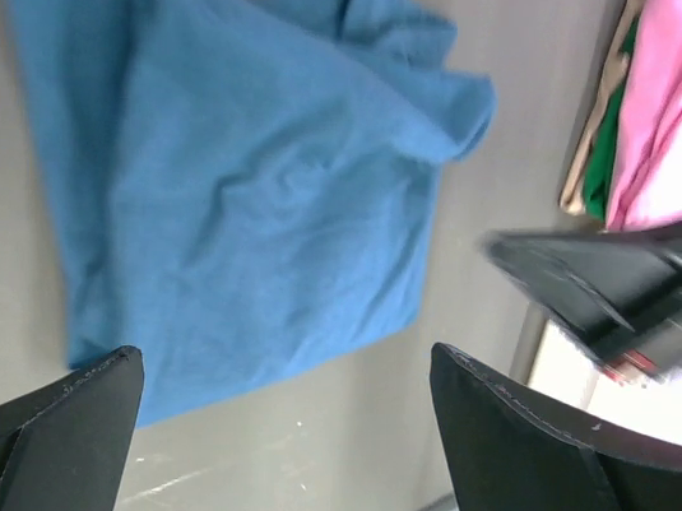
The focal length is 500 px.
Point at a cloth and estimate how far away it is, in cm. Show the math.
Position in the image: (241, 152)
Opposite edges: (50, 210), (483, 134)
Size in the image = √((483 - 50)² + (210 - 134)²) = 440 px
Real size ≈ 23.1 cm
Depth = focal length · real size / size in the image = 500 · 23.1 / 440 = 26.2 cm
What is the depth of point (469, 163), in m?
0.401
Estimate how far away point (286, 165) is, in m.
0.261
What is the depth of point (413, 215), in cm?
32.3
